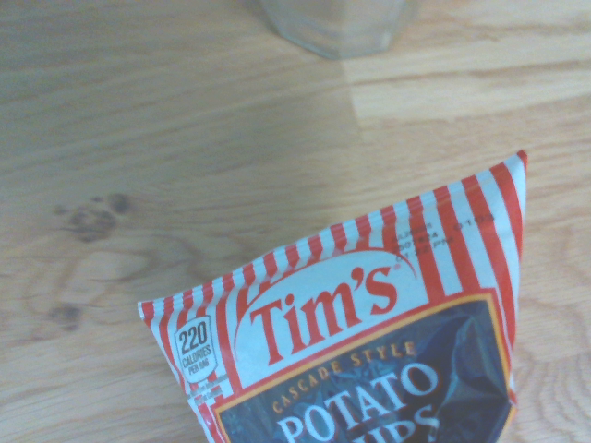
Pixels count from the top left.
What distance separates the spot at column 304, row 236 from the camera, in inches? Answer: 9.6
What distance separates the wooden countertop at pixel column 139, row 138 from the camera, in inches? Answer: 9.6
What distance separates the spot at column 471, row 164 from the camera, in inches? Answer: 9.7
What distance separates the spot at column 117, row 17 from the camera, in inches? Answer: 9.9
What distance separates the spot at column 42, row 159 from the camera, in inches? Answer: 9.5
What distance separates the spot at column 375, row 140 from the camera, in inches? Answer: 9.7
